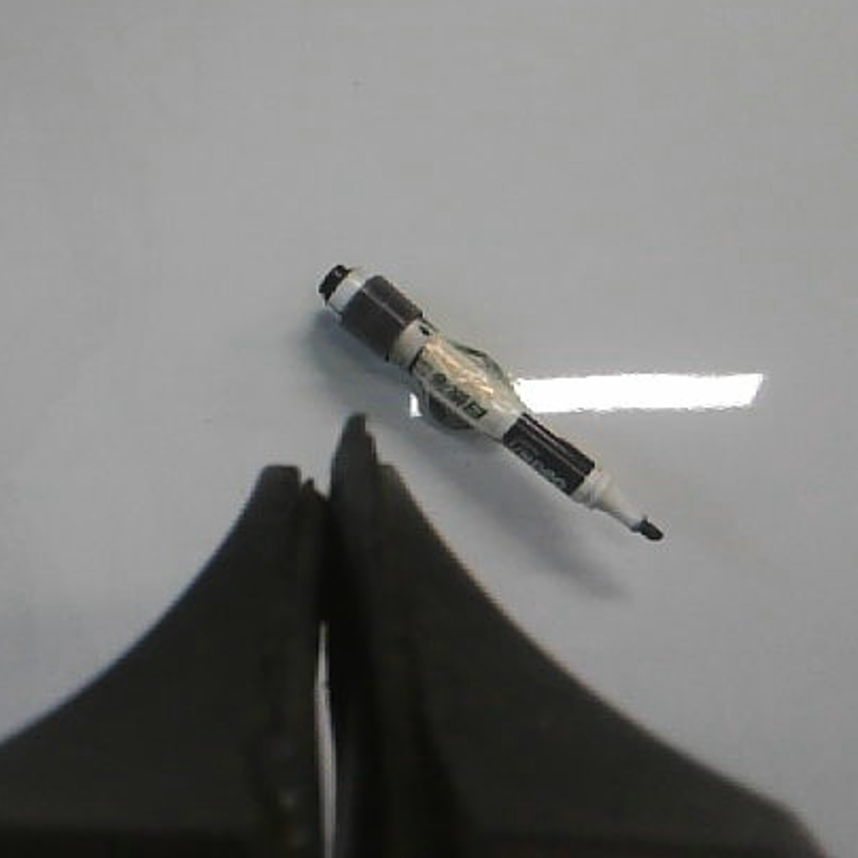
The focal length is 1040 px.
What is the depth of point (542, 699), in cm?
7.4
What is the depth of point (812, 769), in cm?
34.2
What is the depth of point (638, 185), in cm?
38.2
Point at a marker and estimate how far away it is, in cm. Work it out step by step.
Location: (466, 389)
Edges: (323, 283), (662, 535)
Size in pixels = √((662 − 323)² + (535 − 283)²) = 422 px
Real size ≈ 13.7 cm
Distance from the camera = focal length × real size ÷ size in pixels = 1040 × 13.7 ÷ 422 = 33.8 cm
